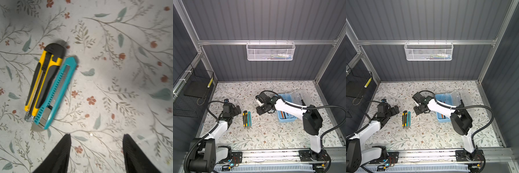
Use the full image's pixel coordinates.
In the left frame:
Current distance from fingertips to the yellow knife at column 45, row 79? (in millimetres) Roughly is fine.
144 mm
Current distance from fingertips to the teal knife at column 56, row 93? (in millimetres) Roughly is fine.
128 mm
